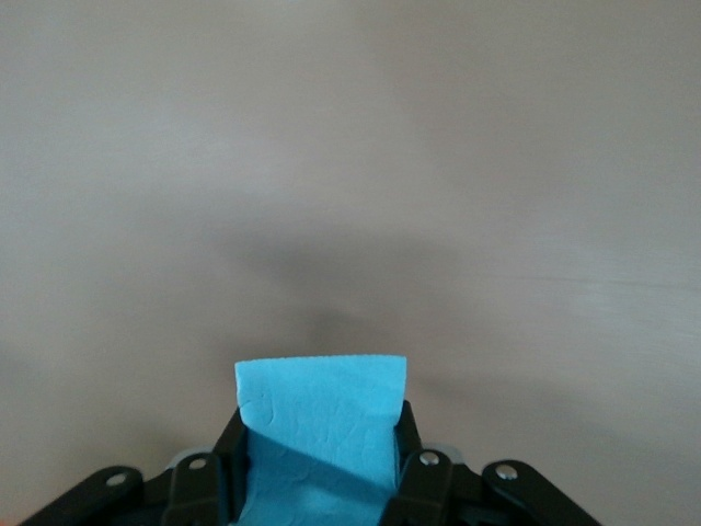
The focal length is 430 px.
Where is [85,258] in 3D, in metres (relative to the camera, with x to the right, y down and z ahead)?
(-0.231, -0.006, 0.363)

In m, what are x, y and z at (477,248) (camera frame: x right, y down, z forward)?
(0.080, -0.011, 0.275)

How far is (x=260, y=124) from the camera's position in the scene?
1.049 ft

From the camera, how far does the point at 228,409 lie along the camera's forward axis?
322mm

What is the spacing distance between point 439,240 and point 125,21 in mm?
324

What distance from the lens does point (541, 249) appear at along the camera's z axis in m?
0.264

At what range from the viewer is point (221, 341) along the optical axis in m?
0.325

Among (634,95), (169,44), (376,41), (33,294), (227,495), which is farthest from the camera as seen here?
(33,294)

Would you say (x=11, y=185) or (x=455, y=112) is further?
(x=11, y=185)

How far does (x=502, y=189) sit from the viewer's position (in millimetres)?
271

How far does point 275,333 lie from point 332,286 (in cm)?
5.6

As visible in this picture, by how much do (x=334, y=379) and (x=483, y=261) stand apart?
0.168 m

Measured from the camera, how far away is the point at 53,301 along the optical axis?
37.3 cm

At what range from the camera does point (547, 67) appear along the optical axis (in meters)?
0.265

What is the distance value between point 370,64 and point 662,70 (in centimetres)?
17.9

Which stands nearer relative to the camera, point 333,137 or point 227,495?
point 227,495

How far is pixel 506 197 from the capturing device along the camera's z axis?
0.270 metres

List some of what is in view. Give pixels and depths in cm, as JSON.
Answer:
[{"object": "block", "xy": [320, 422], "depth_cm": 13.6}]
